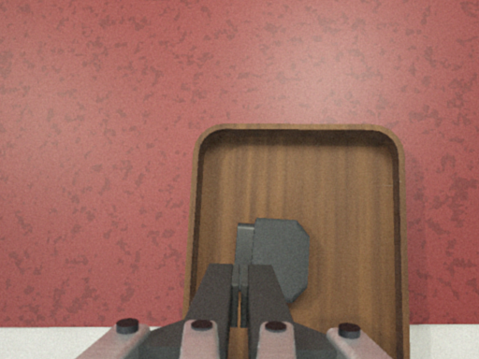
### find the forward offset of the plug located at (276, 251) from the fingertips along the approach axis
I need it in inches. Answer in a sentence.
The axial distance from the jaws to the plug located at (276, 251) is 1.4 inches.

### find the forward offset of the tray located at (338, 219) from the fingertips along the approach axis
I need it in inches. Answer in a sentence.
The axial distance from the jaws to the tray located at (338, 219) is 1.9 inches.

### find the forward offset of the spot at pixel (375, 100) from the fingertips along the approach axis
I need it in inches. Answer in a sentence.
The axial distance from the jaws to the spot at pixel (375, 100) is 2.5 inches.

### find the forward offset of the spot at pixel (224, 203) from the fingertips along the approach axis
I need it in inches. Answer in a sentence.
The axial distance from the jaws to the spot at pixel (224, 203) is 2.2 inches.

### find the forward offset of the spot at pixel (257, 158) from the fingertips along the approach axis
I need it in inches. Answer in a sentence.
The axial distance from the jaws to the spot at pixel (257, 158) is 2.3 inches.

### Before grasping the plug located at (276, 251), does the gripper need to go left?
no

